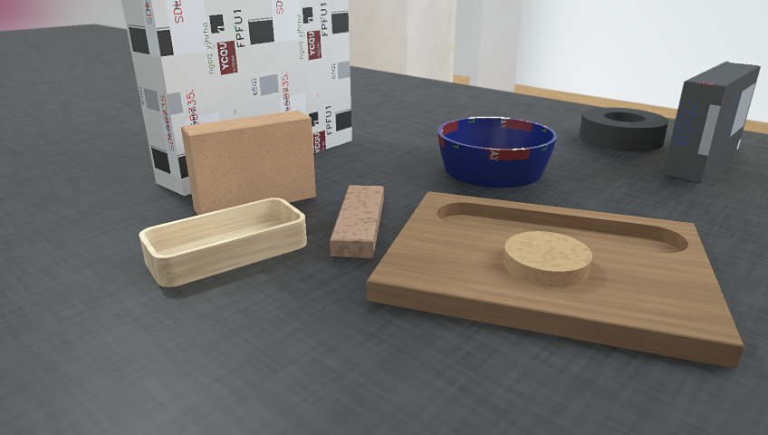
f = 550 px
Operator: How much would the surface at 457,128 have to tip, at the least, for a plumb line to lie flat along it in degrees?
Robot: 9 deg
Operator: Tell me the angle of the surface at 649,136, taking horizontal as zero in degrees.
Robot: 90 deg
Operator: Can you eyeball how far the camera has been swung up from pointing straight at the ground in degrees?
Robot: 65 deg
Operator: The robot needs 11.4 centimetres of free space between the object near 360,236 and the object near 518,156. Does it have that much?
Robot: no
